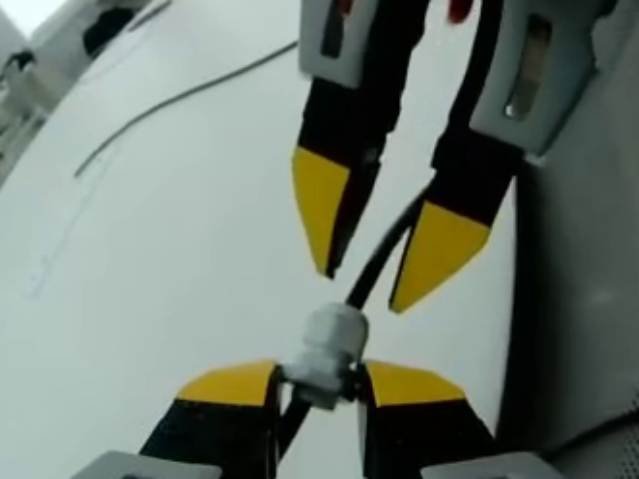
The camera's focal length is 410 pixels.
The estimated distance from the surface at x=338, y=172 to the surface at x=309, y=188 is 1.2 centimeters.
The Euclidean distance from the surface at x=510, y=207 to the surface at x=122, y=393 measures 35.6 centimeters.
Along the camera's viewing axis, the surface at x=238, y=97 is 50.4 centimeters out.
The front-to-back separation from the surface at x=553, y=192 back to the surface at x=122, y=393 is 7.2 centimeters.
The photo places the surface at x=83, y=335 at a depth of 38.9 centimeters.
